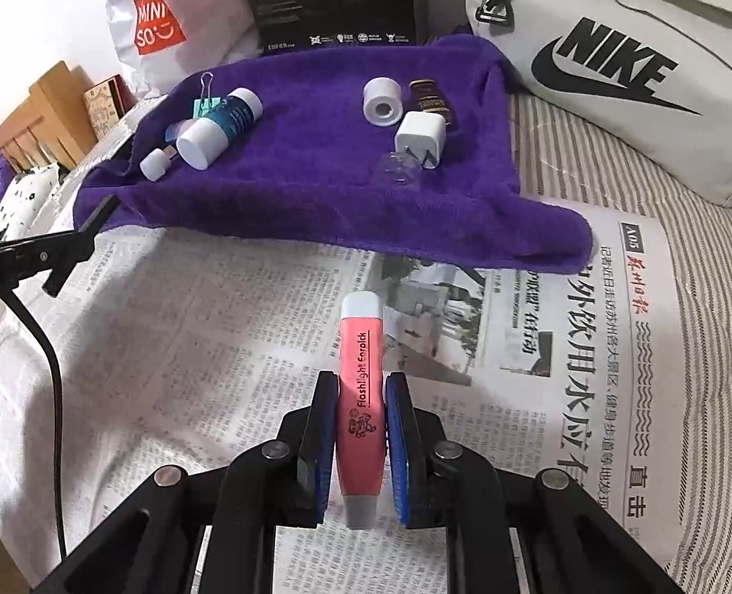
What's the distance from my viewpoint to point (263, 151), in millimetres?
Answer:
249 millimetres.
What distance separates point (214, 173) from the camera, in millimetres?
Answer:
Roughly 244 millimetres from the viewpoint.
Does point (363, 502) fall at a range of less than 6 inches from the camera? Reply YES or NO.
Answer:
YES.
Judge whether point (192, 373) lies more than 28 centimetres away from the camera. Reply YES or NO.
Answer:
NO.
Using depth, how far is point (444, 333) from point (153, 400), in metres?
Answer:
approx 0.154 metres
